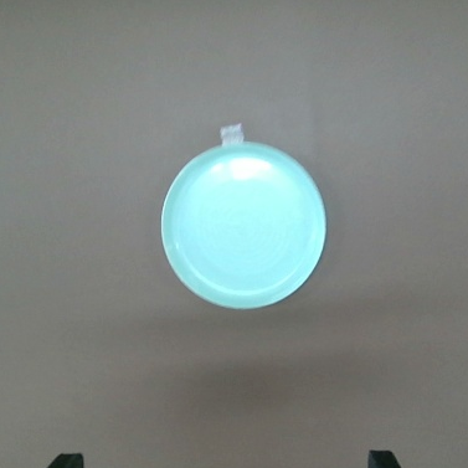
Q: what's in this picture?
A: A round pale turquoise plate on a plain grey-brown surface, with a small whitish piece sticking out at its top edge and two dark gripper tips at the bottom of the frame.
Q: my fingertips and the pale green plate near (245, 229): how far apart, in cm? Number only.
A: 40.5
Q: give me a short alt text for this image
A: Pale aqua plate on a plain grey-brown surface, seen from a gripper camera.
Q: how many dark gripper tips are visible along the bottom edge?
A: two
